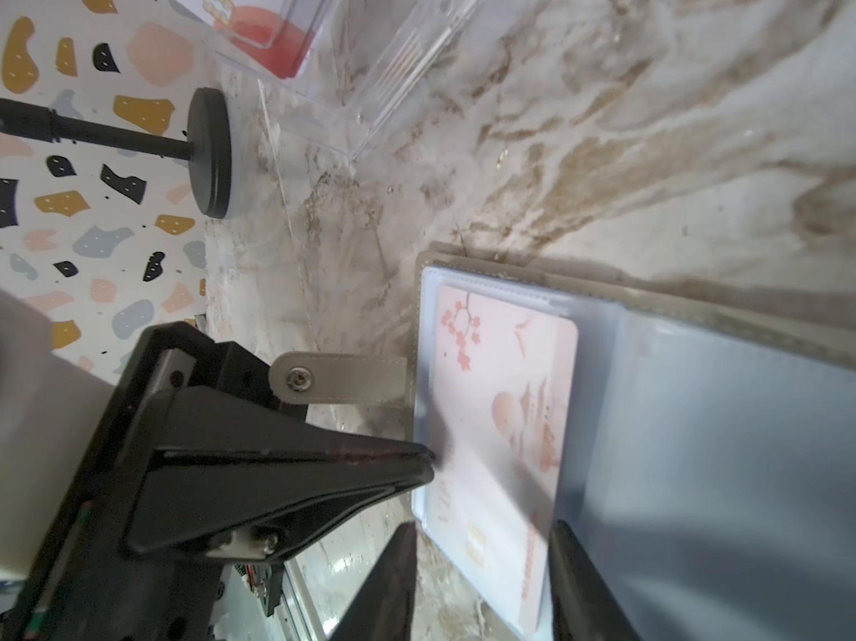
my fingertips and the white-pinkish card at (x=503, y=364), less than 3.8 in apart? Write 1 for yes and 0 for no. 1
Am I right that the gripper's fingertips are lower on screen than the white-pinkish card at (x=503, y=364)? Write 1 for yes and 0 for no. 1
